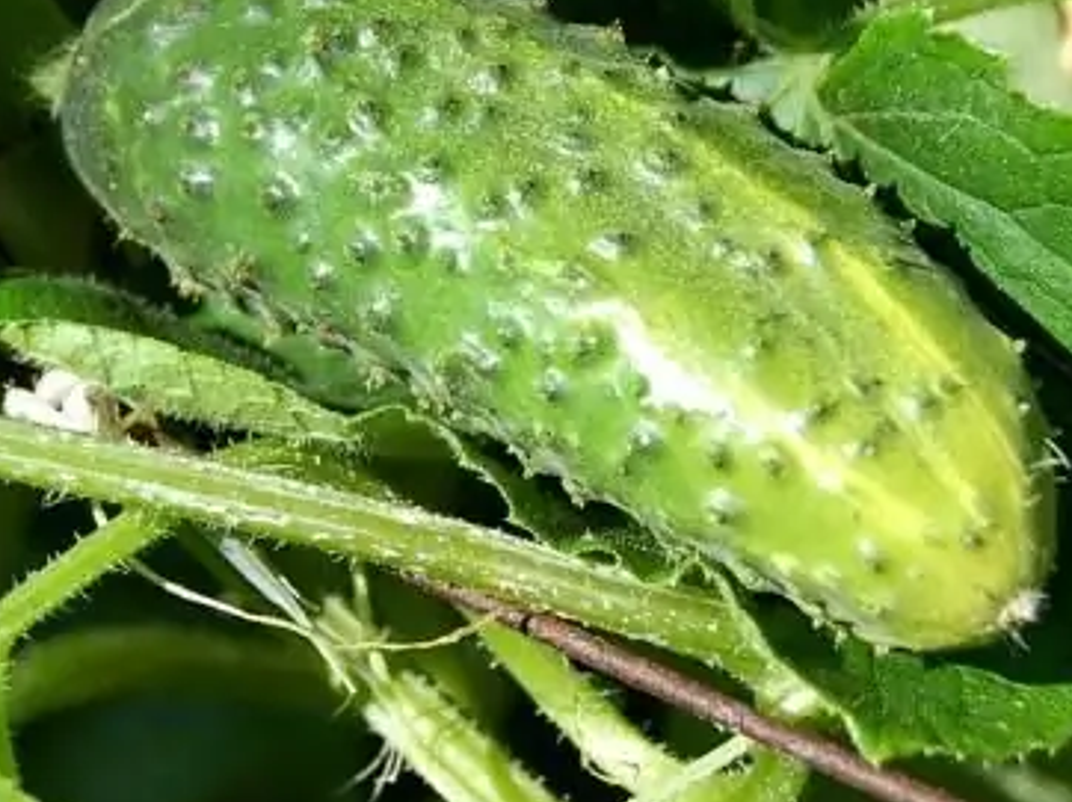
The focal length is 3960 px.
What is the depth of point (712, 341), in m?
0.351
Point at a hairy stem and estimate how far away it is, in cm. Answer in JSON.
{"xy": [131, 480], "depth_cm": 36.8}
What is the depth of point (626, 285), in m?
0.356
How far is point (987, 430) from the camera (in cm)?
34.4
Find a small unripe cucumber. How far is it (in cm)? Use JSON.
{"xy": [575, 273], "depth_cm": 35.8}
